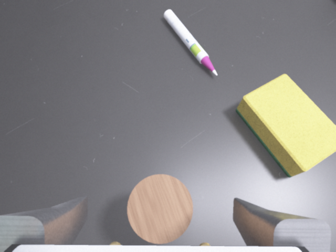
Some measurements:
What's the 3D distance the sponge located at x=288, y=125 to the marker located at x=189, y=40?
The distance is about 0.171 m.
Determine the additional camera distance of the point at x=41, y=16 over the sponge located at x=288, y=125.
Approximately 0.111 m.
For my depth test, please say which of the point at x=104, y=142 and the cylinder located at x=160, y=209 is the farther object.
The point at x=104, y=142 sits farther back.
The marker located at x=189, y=40 — depth?
0.320 m, roughly.
Range to the point at x=174, y=183?
The point at x=174, y=183 sits about 0.187 m away.
How far back from the lens is the point at x=33, y=125?
Looks like 0.284 m.
Please tell me the depth of the point at x=206, y=136 as seen from the camera.
The depth is 0.278 m.
